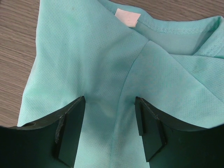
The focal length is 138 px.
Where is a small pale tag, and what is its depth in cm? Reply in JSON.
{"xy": [127, 17], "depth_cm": 13.8}
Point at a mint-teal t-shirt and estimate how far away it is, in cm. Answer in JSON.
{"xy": [105, 70], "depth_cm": 14.3}
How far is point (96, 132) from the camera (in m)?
0.153
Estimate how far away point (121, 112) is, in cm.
15.2
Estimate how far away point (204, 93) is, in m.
0.148
